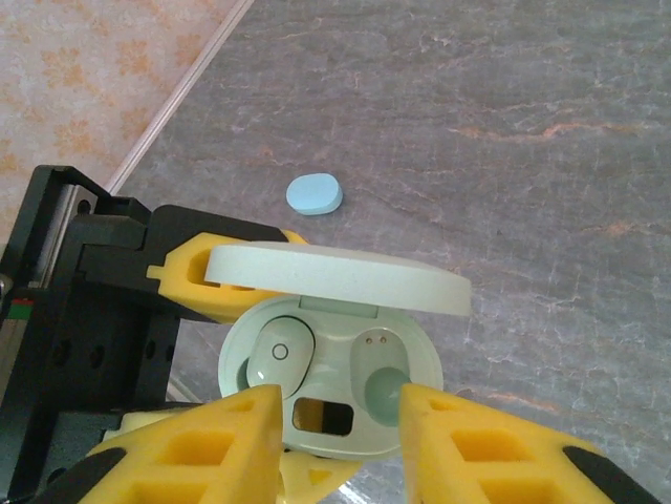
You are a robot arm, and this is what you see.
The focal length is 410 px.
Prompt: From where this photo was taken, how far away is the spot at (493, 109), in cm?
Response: ~42.8 centimetres

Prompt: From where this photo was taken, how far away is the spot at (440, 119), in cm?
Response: ~44.3 centimetres

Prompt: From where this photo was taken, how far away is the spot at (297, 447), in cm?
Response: ~10.5 centimetres

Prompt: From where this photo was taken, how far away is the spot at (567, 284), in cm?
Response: ~36.0 centimetres

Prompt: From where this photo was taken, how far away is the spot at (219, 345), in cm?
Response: ~44.4 centimetres

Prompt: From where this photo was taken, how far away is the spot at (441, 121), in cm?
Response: ~44.2 centimetres

